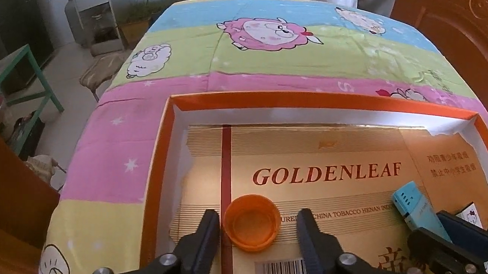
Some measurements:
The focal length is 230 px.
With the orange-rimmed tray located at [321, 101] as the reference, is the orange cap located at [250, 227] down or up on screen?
down
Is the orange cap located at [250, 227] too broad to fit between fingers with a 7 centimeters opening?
no
